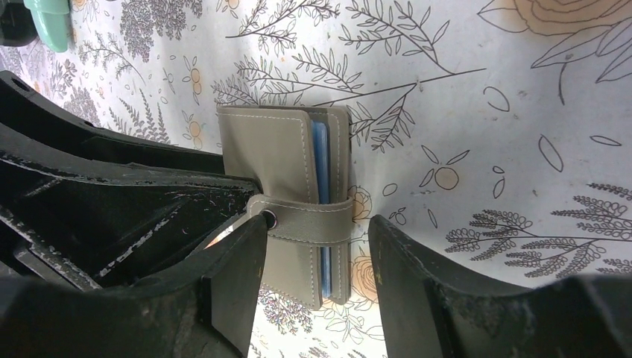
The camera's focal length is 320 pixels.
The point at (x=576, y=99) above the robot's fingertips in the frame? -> Yep.
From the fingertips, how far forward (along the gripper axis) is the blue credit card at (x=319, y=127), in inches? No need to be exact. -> 1 inch.
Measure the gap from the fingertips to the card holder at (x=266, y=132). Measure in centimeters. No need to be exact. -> It measures 5 centimeters.
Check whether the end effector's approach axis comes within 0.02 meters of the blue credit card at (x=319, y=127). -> nope
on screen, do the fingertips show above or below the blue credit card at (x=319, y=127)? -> In the image, the fingertips are below the blue credit card at (x=319, y=127).
